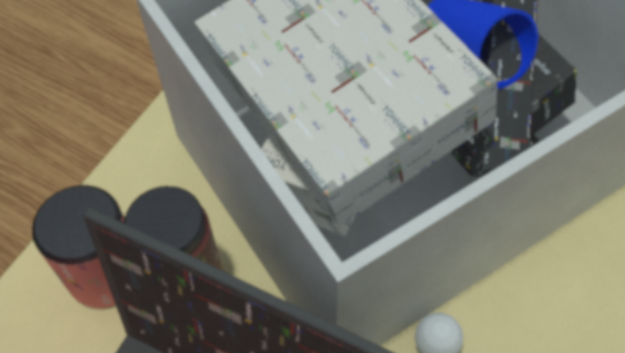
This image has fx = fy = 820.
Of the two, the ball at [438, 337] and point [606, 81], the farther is point [606, 81].
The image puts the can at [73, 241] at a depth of 26.9 inches.
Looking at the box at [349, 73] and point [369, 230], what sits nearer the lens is the box at [349, 73].
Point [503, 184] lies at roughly 23.2 inches from the camera.
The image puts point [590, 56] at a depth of 32.8 inches.
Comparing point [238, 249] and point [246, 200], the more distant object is point [238, 249].
